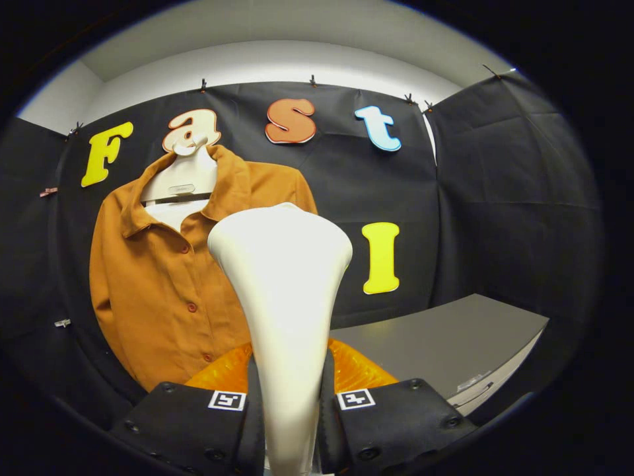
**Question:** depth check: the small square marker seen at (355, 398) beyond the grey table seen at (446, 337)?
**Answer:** nope

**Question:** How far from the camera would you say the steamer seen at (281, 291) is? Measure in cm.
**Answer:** 10.7 centimeters

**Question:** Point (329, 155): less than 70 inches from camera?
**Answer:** yep

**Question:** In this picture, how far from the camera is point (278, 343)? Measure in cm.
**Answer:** 9.5 centimeters

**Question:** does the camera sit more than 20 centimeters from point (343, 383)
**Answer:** nope

